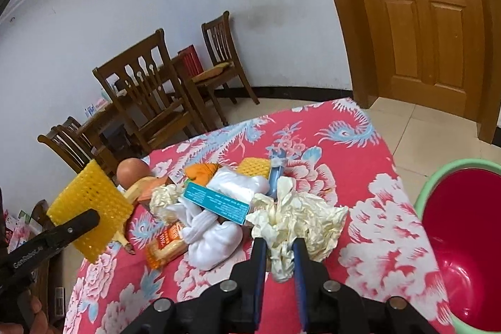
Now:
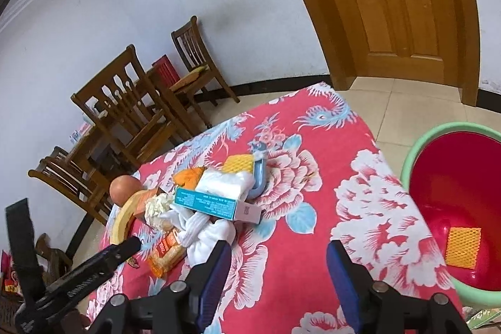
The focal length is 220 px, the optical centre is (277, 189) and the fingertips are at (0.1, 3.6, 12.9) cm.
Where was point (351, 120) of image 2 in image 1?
[374, 141]
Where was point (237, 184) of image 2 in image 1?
[251, 188]
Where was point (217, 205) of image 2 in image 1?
[228, 207]
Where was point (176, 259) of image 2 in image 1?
[175, 253]
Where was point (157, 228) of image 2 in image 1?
[160, 218]
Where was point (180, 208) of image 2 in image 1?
[189, 203]
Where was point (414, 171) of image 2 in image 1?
[428, 203]
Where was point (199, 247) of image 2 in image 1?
[202, 246]
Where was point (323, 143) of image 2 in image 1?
[343, 160]
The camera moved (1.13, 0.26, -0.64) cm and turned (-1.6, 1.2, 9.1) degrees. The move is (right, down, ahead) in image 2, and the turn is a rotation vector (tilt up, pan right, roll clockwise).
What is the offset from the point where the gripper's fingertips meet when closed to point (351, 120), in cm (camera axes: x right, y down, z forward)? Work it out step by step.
Same point in image 1: (374, 141)
Lens distortion: small
Without the rotation = (374, 141) rotated by (1.6, -1.2, -9.1) degrees = (360, 121)
Disparity in x = 360 − 351 = 9 px, too small to triangulate
Depth by eye ≈ 29.3 cm
Right of the camera ≈ 10.7 cm
Down from the camera ≈ -10.1 cm
From the fingertips = (right, down, depth) − fingertips = (10.7, -10.1, 29.3) − (0.1, 3.6, 12.9) = (10.6, -13.7, 16.4) cm
Between the fingers? no
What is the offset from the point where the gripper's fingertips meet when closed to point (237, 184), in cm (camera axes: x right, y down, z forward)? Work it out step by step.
Same point in image 1: (251, 188)
Lens distortion: small
Without the rotation = (251, 188) rotated by (1.6, -1.2, -9.1) degrees = (246, 186)
Disparity in x = 246 − 237 = 9 px, too small to triangulate
Depth by eye ≈ 23.8 cm
Right of the camera = (x − centre x) × depth ÷ focal length = (237 − 277) × 23.8 ÷ 220 = -4.3 cm
Down from the camera = (y − centre y) × depth ÷ focal length = (184 − 189) × 23.8 ÷ 220 = -0.5 cm
From the fingertips = (right, down, depth) − fingertips = (-4.3, -0.5, 23.8) − (0.1, 3.6, 12.9) = (-4.4, -4.1, 10.9) cm
Between the fingers? no
